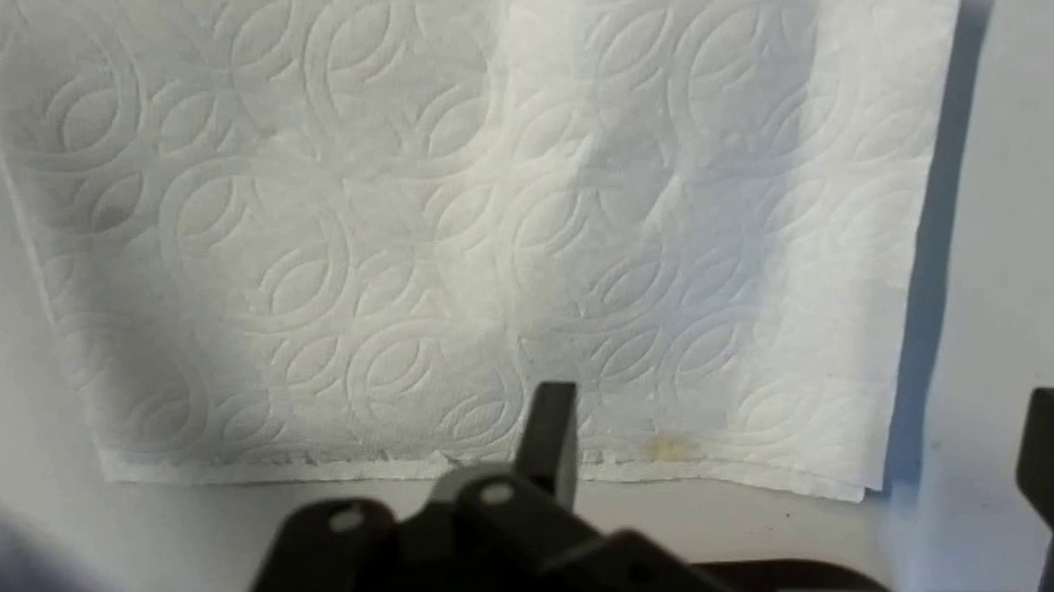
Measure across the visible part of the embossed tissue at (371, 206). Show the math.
Real size ≈ 28.3 cm
Edge pixels: (15, 197), (916, 222)
Apparent size = √((916 - 15)² + (222 - 197)²) = 901 px
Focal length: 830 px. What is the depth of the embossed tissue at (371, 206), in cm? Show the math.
Depth = focal length · real size / apparent size = 830 · 28.3 / 901 = 26.1 cm
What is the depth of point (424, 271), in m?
0.27
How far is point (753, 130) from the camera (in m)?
0.25
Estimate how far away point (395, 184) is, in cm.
25.8
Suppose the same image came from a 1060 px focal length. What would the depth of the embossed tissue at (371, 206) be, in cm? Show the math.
Depth = focal length · real size / apparent size = 1060 · 28.3 / 901 = 33.3 cm
